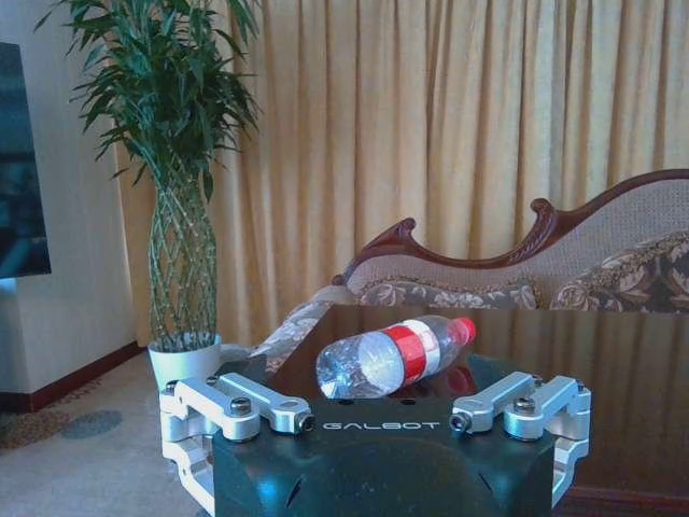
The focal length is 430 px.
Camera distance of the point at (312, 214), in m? Approx. 2.446 m.
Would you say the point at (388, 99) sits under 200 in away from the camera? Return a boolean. True
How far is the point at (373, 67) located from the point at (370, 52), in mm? Approx. 79 mm.
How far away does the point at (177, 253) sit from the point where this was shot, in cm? Approx. 191.6 cm.
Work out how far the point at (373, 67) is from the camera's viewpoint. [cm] Approx. 230.1 cm.
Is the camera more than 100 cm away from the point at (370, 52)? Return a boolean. True
